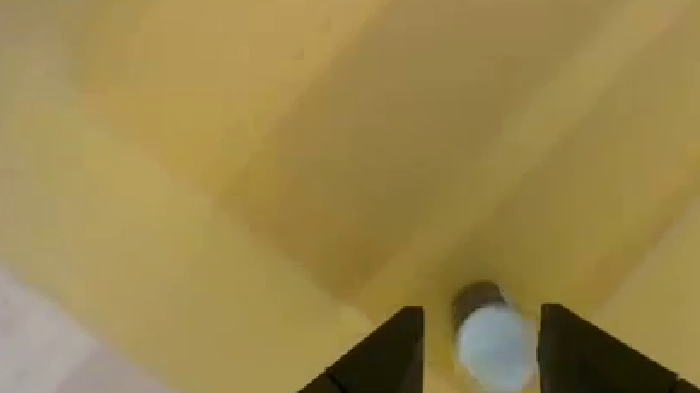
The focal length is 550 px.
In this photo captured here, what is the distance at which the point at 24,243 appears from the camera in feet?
0.561

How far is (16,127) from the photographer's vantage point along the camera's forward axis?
0.548 feet

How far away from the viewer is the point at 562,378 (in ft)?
0.268

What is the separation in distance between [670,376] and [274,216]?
11.7 cm

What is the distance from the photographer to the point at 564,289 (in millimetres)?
156

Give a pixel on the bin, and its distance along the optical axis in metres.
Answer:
[294, 94], 0.161 metres

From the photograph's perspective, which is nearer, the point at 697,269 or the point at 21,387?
the point at 697,269

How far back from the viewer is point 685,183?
15.0cm

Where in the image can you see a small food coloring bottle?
(490, 339)

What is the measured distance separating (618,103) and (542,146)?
2.5 centimetres

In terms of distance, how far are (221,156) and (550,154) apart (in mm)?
94

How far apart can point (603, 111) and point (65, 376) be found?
0.177 meters

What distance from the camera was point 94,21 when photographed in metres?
0.163

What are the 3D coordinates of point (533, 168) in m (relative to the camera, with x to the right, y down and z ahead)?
(0.053, -0.008, 0.154)

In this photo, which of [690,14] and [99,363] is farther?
[99,363]

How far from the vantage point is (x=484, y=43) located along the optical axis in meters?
0.154

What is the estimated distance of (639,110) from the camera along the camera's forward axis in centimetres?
15.0

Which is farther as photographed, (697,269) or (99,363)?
(99,363)

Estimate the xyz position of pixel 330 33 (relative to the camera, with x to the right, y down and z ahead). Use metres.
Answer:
(-0.005, -0.045, 0.158)
